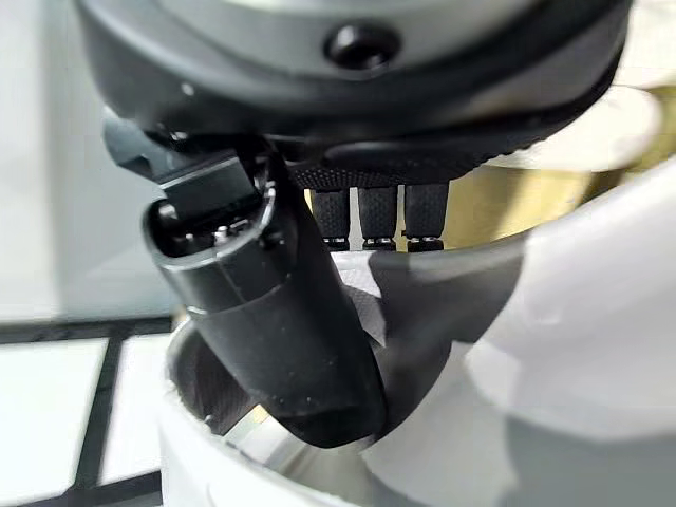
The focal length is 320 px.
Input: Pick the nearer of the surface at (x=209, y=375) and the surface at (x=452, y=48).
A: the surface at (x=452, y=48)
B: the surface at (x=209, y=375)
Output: A: the surface at (x=452, y=48)
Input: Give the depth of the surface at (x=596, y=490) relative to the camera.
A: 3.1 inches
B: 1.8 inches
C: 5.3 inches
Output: A: 3.1 inches
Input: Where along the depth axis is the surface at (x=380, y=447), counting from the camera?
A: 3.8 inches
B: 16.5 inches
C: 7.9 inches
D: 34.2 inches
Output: A: 3.8 inches
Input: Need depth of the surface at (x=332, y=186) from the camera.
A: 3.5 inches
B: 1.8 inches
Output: A: 3.5 inches
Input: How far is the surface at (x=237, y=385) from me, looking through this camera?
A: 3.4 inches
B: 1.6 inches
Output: A: 3.4 inches
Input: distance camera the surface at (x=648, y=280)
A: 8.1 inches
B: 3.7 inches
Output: B: 3.7 inches
